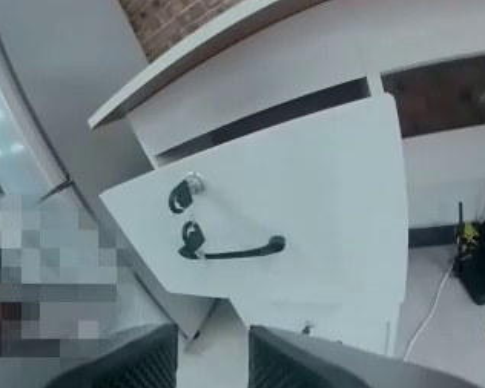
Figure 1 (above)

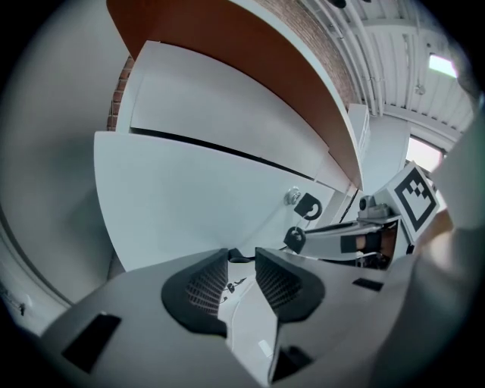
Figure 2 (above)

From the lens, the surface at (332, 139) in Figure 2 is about 15.4cm away.
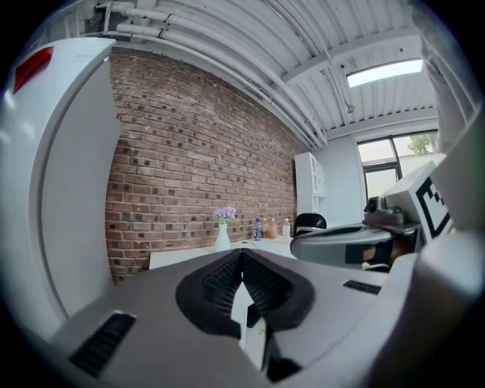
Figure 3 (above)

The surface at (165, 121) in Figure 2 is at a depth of 7.2cm.
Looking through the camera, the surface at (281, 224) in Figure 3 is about 146.0cm away.
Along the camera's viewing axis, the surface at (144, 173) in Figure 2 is 9.8cm out.
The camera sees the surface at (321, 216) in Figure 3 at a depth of 129.4cm.
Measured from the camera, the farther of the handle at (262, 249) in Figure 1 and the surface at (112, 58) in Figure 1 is the surface at (112, 58) in Figure 1.
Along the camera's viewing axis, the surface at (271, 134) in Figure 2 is 12.4cm out.
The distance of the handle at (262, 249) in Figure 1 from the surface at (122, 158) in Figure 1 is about 57.4cm.
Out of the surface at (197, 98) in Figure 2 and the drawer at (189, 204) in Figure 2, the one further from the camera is the drawer at (189, 204) in Figure 2.
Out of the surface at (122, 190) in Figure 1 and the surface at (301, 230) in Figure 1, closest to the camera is the surface at (301, 230) in Figure 1.
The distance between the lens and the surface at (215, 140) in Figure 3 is 92.8cm.
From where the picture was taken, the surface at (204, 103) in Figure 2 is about 8.0cm away.
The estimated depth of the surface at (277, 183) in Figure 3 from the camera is 145.0cm.
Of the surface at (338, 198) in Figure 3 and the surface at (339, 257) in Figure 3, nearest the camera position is the surface at (339, 257) in Figure 3.
